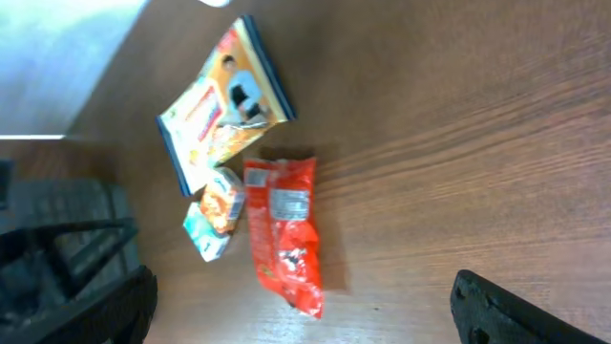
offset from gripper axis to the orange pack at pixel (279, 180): Left: 26 mm / down: 73 mm.
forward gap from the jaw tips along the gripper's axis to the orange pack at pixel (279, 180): 221 mm.
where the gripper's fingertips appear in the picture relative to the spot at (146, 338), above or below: Above.
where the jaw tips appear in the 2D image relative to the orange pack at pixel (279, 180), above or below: Below.
